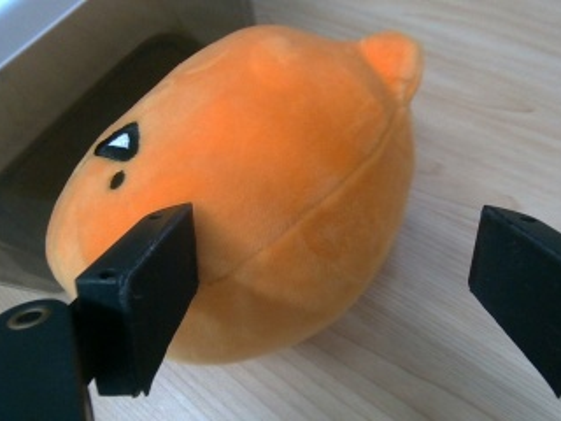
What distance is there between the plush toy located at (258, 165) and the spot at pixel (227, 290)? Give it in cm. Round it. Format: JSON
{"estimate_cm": 3}
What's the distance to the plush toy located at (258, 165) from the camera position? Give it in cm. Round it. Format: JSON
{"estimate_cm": 9}
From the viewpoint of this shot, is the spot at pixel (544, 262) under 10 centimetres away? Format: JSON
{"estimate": true}
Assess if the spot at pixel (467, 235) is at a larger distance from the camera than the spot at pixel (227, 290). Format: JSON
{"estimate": true}
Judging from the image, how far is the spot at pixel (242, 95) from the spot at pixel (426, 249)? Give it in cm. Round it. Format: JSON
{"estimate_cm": 13}
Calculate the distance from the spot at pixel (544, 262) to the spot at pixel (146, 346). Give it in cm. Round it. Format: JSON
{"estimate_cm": 8}
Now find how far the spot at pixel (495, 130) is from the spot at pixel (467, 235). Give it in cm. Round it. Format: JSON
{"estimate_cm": 7}
